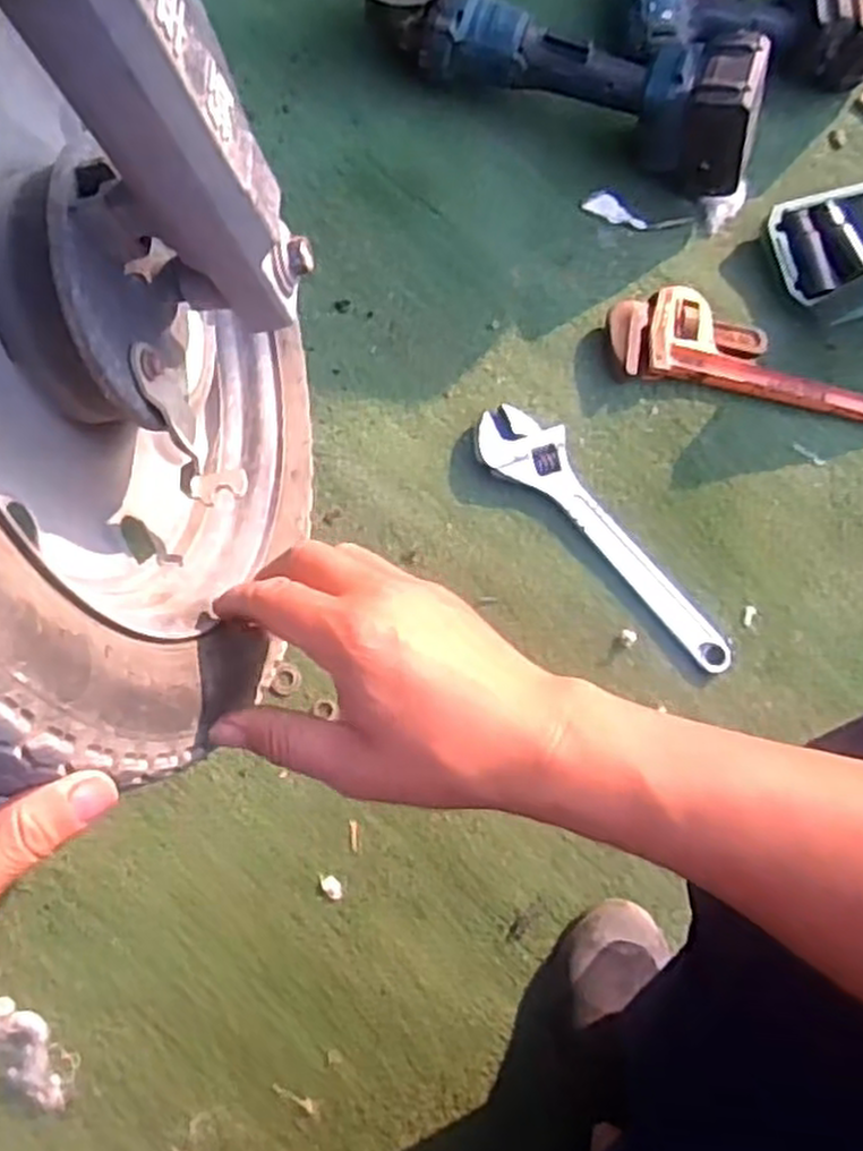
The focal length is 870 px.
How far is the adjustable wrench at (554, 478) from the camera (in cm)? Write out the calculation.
Edges: (481, 415), (733, 654)
Actual size across the line of sight: about 29.1 cm
Size in the image = sqrt((733 - 481)^2 + (654 - 415)^2) = 347 px
Depth = focal length * actual size / size in the image = 870 * 29.1 / 347 = 73.0 cm
